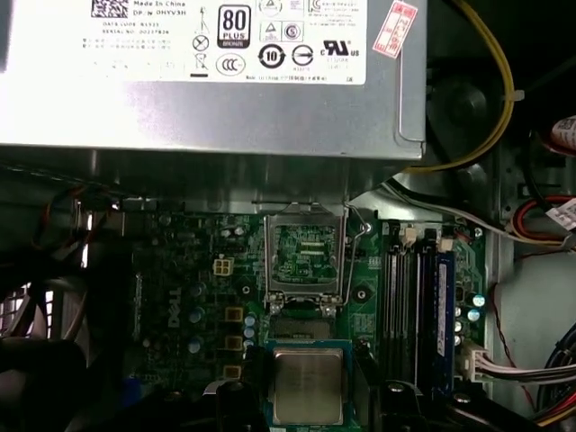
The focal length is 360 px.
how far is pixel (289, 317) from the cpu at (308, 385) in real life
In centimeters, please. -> The vector from the cpu at (308, 385) to pixel (289, 317) has a length of 8.2 centimeters.
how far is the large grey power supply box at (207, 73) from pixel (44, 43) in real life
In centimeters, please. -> The vector from pixel (44, 43) to the large grey power supply box at (207, 73) has a length of 4.5 centimeters.
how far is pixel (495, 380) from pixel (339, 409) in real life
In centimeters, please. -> The vector from pixel (339, 409) to pixel (495, 380) has a length of 10.8 centimeters.
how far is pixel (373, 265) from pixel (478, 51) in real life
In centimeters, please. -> The vector from pixel (478, 51) to pixel (373, 265) has a length of 15.5 centimeters.
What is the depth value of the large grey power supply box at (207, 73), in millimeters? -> The large grey power supply box at (207, 73) lies at roughly 95 millimeters from the camera.
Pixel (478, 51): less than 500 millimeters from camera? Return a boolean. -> true
